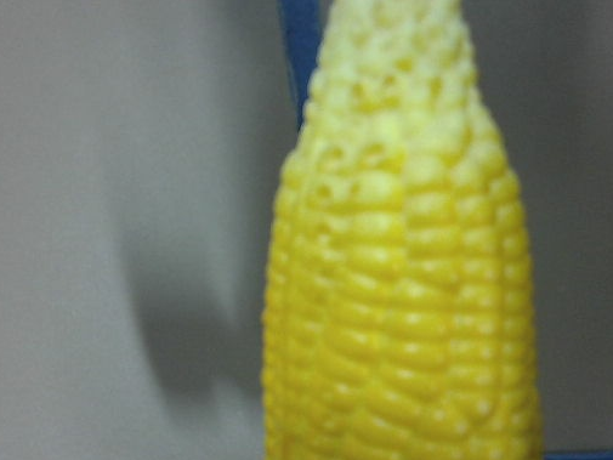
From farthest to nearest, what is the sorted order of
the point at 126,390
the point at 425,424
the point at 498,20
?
the point at 126,390 → the point at 498,20 → the point at 425,424

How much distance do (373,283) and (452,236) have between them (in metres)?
0.01

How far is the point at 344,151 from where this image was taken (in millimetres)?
89

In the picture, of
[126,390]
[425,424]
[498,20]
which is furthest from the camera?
[126,390]

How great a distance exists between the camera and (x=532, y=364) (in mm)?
92

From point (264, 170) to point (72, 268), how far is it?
0.06 m

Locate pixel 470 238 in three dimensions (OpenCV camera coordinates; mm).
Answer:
(26, 1, 86)

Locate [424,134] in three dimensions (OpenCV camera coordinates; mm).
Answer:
(18, -15, 86)

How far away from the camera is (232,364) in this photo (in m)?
0.17

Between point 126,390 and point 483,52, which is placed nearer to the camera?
point 483,52

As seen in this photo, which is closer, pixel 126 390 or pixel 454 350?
pixel 454 350

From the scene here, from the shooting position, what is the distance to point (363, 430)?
8.7cm

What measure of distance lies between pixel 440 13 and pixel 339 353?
0.185 ft

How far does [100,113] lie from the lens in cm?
15.4

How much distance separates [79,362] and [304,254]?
10.6 centimetres

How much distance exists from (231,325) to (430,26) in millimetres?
105

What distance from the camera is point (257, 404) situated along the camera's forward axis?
16.7cm

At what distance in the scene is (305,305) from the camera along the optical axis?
0.306ft

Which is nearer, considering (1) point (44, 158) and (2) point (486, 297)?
(2) point (486, 297)

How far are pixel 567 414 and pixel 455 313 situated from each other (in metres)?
0.10

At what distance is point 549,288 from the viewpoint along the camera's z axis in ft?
0.51

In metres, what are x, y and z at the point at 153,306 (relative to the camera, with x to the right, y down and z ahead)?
(-0.044, 0.022, 0.163)

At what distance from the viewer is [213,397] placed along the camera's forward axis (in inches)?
6.61
